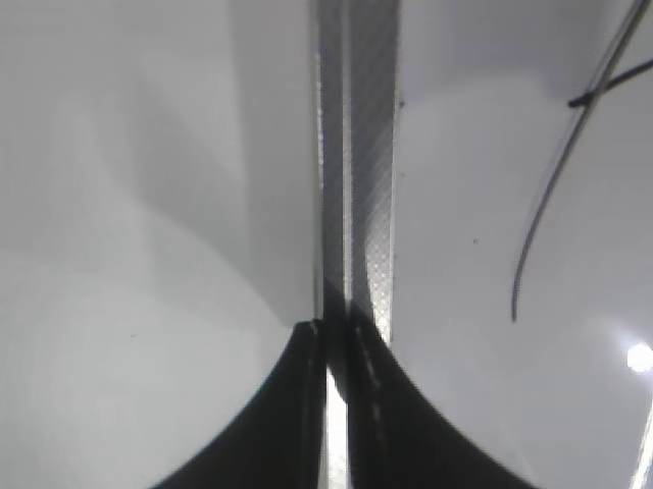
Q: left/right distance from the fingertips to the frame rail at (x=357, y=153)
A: right by 0.4cm
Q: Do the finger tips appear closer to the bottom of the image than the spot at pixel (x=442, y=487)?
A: no
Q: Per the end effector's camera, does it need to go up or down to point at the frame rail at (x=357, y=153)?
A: up
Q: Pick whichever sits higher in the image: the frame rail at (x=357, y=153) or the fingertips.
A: the frame rail at (x=357, y=153)
